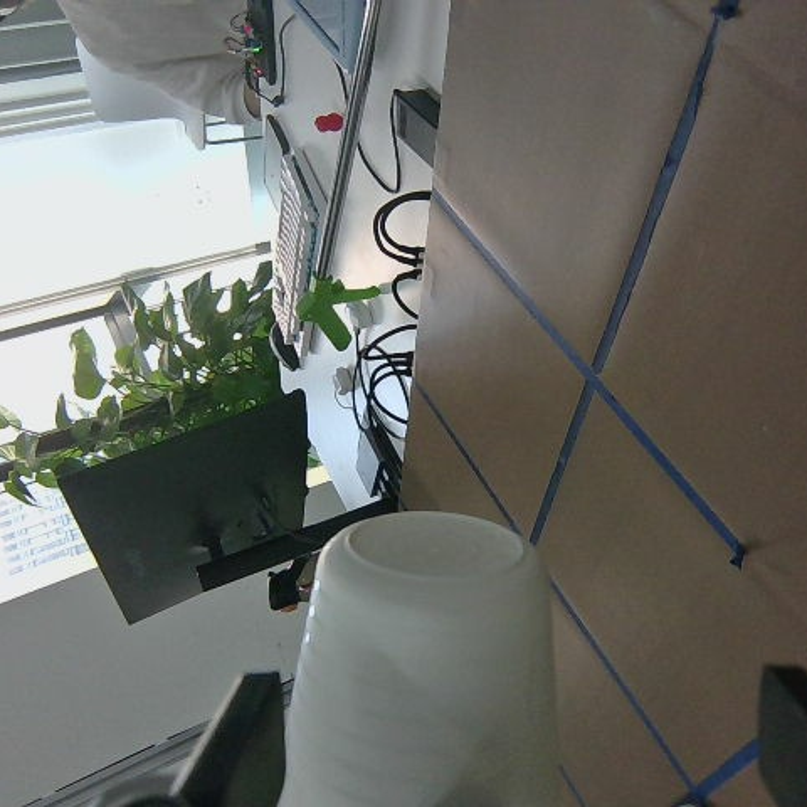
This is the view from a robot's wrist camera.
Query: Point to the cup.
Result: column 422, row 658
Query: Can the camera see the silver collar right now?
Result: No
